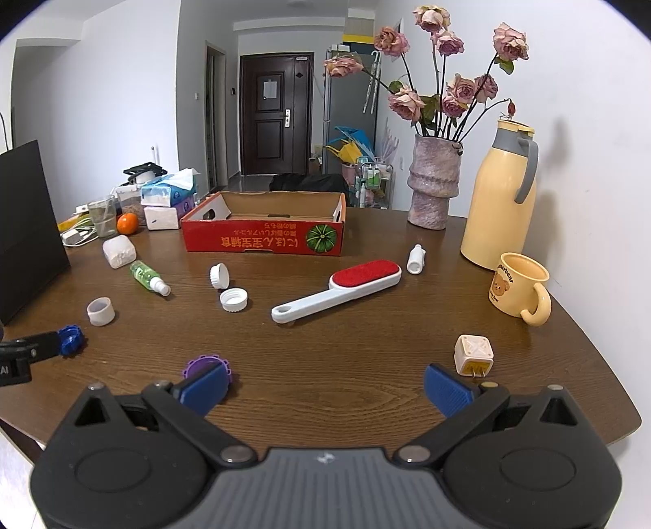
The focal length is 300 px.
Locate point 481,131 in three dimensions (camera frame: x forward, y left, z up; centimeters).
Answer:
(87.5, -55.5, 58.8)

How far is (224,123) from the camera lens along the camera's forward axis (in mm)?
3608

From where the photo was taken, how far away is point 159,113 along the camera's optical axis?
224.9 centimetres

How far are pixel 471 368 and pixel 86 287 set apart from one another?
67.7 centimetres

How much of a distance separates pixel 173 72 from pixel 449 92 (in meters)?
2.87

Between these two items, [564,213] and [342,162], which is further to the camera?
[342,162]

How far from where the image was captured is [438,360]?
0.36 metres

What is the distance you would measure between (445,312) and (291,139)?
481.1 cm

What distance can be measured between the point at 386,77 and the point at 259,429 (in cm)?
297.2

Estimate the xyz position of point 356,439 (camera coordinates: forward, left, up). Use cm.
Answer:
(26.8, -2.8, -14.0)

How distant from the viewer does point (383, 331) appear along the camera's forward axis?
40.9 centimetres

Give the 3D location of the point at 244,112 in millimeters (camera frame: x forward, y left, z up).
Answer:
(4145, 1338, 2954)

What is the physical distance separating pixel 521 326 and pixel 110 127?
3.65 m

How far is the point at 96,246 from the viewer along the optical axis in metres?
0.63

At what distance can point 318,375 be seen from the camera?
33.8 cm

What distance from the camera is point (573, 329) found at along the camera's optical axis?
0.41m

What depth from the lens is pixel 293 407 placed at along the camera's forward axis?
29.8cm

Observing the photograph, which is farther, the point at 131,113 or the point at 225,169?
the point at 225,169

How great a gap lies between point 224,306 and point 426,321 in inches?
11.64

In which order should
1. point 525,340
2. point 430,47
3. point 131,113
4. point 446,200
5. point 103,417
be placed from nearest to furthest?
point 103,417
point 525,340
point 446,200
point 430,47
point 131,113

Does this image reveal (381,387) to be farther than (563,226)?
No

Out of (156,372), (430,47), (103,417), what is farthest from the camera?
(430,47)

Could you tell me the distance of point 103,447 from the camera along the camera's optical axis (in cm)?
4.7
